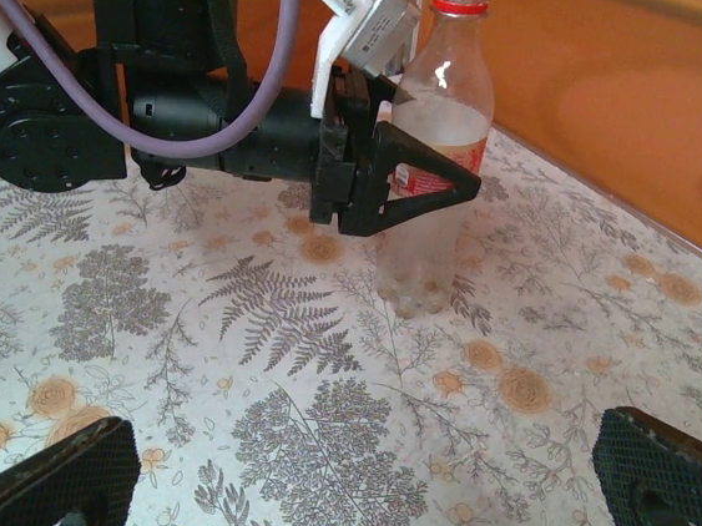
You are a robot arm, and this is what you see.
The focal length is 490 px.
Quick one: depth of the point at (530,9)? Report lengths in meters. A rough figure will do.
0.59 m
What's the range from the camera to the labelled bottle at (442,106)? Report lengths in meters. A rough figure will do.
0.28 m
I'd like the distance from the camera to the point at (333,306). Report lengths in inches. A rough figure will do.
16 in
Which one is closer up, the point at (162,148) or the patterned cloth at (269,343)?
the point at (162,148)
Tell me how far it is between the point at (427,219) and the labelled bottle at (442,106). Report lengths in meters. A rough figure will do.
0.08 m
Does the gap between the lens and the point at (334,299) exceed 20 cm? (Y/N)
Y
